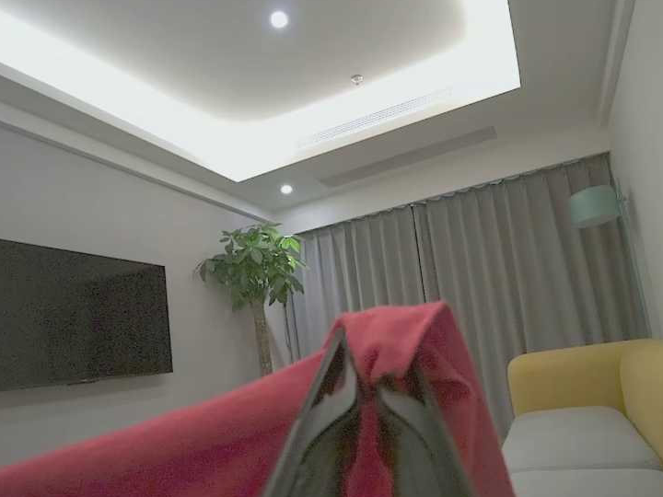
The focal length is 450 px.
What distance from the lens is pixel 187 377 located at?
312.5cm

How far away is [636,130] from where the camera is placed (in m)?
2.517

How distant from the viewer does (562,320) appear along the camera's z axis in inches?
131.96

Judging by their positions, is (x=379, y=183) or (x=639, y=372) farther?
(x=379, y=183)

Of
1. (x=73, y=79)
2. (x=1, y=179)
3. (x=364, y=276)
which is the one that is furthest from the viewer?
(x=364, y=276)

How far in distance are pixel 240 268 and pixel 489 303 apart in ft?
6.593

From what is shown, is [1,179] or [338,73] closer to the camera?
[1,179]

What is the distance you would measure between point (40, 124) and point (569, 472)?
3068 mm

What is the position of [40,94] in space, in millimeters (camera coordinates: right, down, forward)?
(-1516, -799, 2556)

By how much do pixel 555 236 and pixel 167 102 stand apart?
299.0 centimetres

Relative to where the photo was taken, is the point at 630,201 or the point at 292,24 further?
the point at 630,201

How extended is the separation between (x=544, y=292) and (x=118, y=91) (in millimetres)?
3291

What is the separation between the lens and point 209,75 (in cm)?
297.3

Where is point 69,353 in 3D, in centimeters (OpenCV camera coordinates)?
(-136.7, 55.4, 240.4)

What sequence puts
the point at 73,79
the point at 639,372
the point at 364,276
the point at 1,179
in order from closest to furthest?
1. the point at 639,372
2. the point at 1,179
3. the point at 73,79
4. the point at 364,276

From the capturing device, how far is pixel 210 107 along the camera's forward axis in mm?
3288

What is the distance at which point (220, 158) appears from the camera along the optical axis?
12.417ft

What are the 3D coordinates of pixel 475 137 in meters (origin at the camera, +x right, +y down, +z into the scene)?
(1.147, -0.877, 3.652)

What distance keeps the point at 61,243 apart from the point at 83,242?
136 mm

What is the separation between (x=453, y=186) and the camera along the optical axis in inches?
153.46

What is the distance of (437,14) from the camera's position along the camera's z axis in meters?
2.603

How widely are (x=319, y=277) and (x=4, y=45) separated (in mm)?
2739

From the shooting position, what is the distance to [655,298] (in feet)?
8.919
